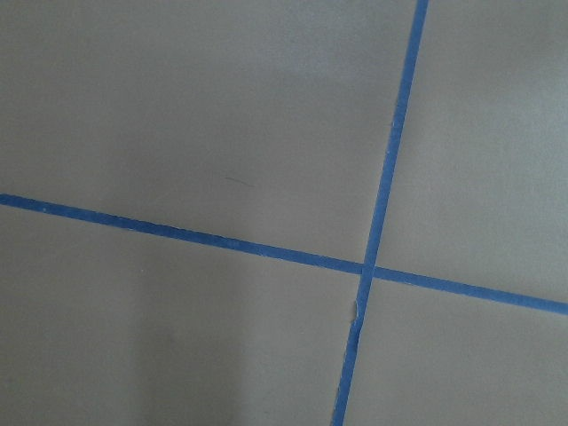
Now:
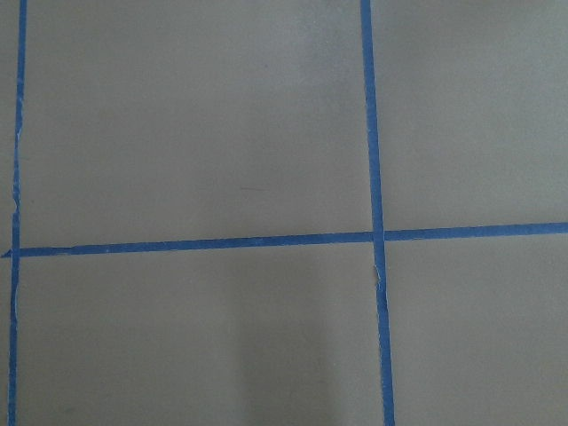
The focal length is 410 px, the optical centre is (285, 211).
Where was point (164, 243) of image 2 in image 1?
[119, 218]
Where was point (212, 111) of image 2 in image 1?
[214, 75]
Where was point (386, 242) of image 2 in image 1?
[374, 279]
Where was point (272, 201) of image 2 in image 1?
[260, 201]
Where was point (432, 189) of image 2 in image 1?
[437, 234]
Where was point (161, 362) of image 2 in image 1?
[86, 356]
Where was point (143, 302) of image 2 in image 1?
[77, 281]
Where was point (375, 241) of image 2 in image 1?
[363, 275]
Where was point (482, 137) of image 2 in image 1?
[502, 192]
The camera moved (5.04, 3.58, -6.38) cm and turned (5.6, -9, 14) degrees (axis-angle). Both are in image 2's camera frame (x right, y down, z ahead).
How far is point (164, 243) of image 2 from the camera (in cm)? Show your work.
Same point in image 1: (119, 218)
Lens distortion: small
Corrected for the turn = (119, 218) rotated by (-5.6, 9, -14) degrees = (199, 288)
Disparity in y = 288 − 243 = 45 px
Pixels from centre = 288 − 211 = 77 px
Depth = (focal length × move down − pixels from centre × move ahead) ÷ disparity = (410 × 3.58 − 77 × (-6.38)) ÷ 45 = (1467.8 − (-491.26)) ÷ 45 = 1959.06 ÷ 45 = 43.5 cm
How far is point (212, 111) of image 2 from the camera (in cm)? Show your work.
Same point in image 1: (214, 75)
Lens distortion: small
Corrected for the turn = (214, 75) rotated by (-5.6, 9, -14) degrees = (255, 133)
Disparity in x = 255 − 212 = 43 px
Pixels from centre = 255 − 285 = -30 px
Depth = (focal length × move right − pixels from centre × move ahead) ÷ disparity = (410 × 5.04 − (-30) × (-6.38)) ÷ 43 = (2066.4 − 191.4) ÷ 43 = 1875 ÷ 43 = 43.6 cm
